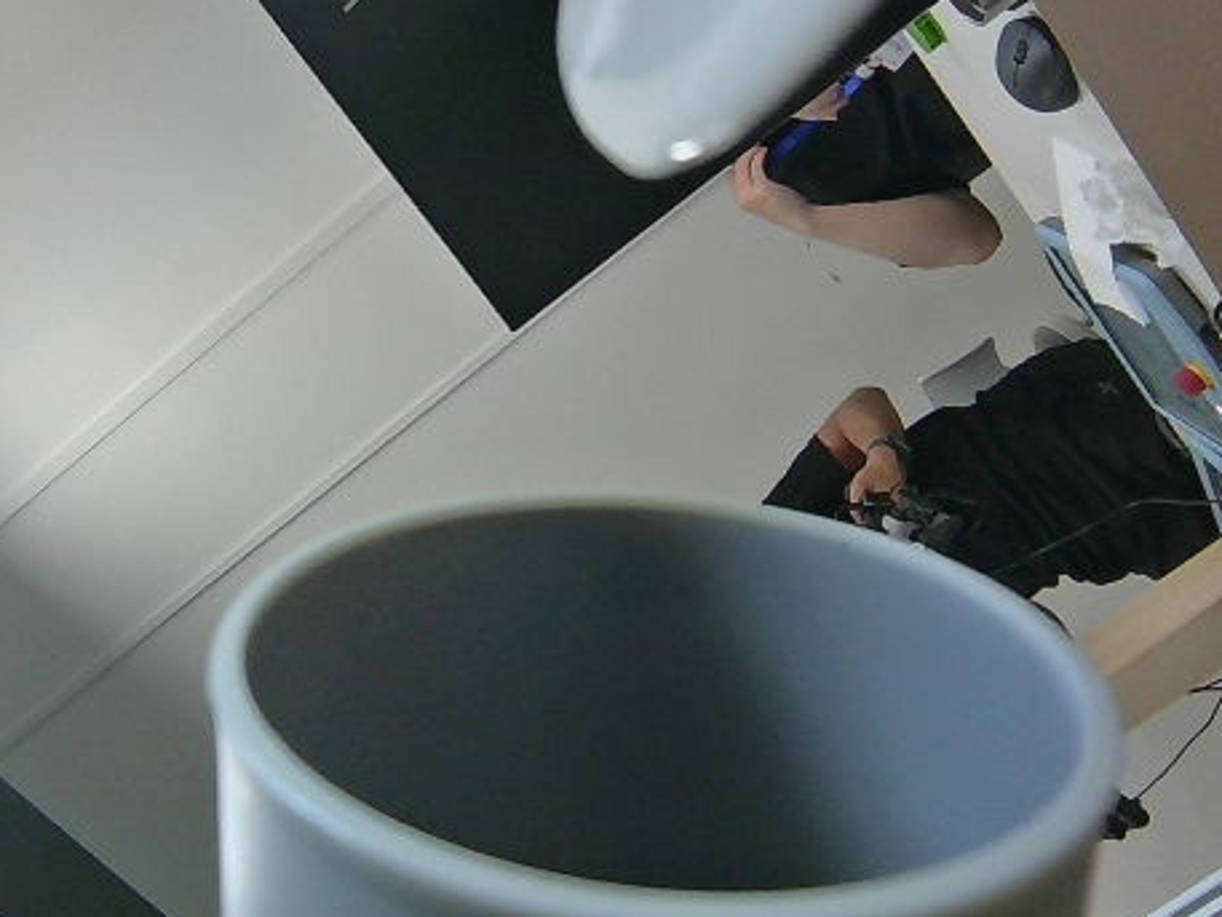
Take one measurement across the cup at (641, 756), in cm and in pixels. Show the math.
Real size ≈ 8.2 cm
Edge pixels: (220, 756), (1116, 756)
Size in the image = 1116 - 220 = 896 px
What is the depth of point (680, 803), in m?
0.150
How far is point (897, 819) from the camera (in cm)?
13.6
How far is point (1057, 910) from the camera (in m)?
0.101
